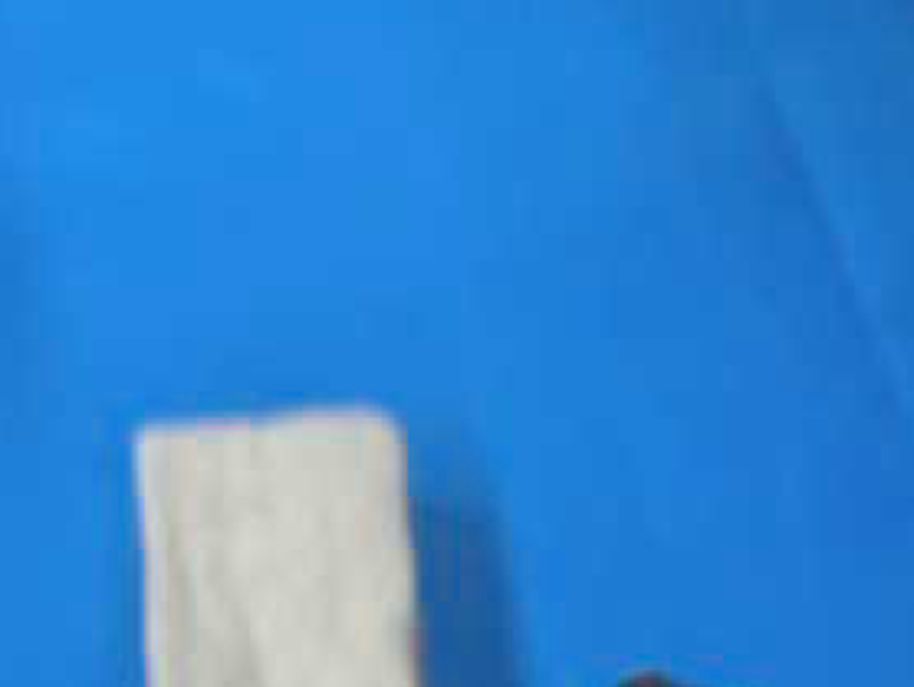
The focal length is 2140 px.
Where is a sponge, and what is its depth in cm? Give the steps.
Pixel: (281, 668)
Edge pixels: (146, 682), (418, 658)
Apparent size = sqrt((418 - 146)**2 + (682 - 658)**2) = 273 px
Real size ~ 5.4 cm
Distance from the camera = focal length * real size / apparent size = 2140 * 5.4 / 273 = 42.3 cm
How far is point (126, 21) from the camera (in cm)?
56.2
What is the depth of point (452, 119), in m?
0.533
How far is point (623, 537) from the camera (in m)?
0.463
